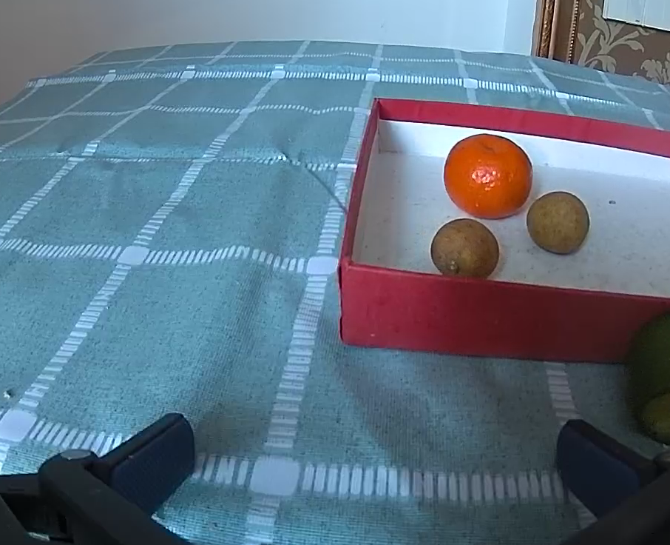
> What is the distance between the point at [603, 403] and the point at [571, 70], measured point to point (cm)?
52.8
> Relative to the camera, is the point at [495, 159] nearer than the point at [603, 403]?
no
> Where along the depth axis is the point at [13, 126], counting from the camera (cm)?
41.0
> camera to the point at [571, 70] distance pls
Give it in cm.
57.4
> Quick one: depth of the point at [593, 447] (cm)?
11.1
> How far is the point at [272, 178] from me, looking through this camera (cm)?
30.8
> For the log: distance between the point at [495, 159] and the point at [13, 126] (cm)?
39.8
> Let me know the depth of the point at [535, 157]. Give it in cm.
32.4
